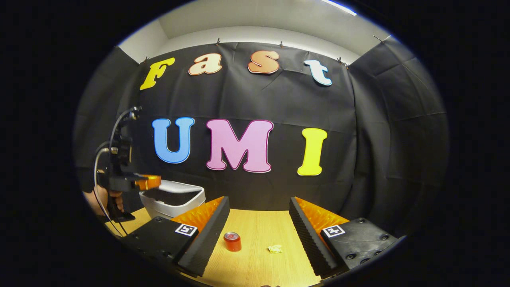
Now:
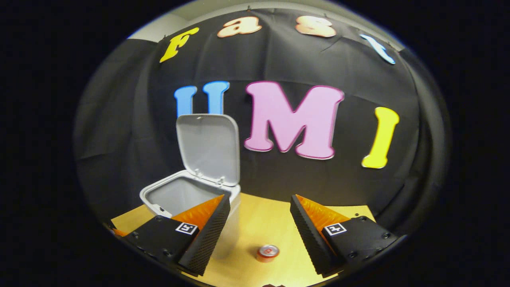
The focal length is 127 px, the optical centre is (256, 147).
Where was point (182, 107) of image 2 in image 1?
[159, 135]
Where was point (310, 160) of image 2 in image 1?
[255, 173]
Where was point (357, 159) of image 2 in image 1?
[293, 169]
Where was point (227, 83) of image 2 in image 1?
[193, 120]
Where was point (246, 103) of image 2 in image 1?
[206, 135]
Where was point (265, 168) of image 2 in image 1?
[223, 182]
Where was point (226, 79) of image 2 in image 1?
[192, 116]
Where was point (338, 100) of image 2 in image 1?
[269, 129]
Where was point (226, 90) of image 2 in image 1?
[192, 125]
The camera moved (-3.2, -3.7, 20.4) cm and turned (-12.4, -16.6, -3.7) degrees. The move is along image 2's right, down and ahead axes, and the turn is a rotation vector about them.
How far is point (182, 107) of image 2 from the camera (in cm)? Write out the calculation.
In image 1: (159, 135)
Lens distortion: too large to triangulate
Depth by eye ~ 50.7 cm
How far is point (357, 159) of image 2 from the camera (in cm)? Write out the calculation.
In image 1: (293, 169)
Lens distortion: too large to triangulate
Depth by eye ~ 39.7 cm
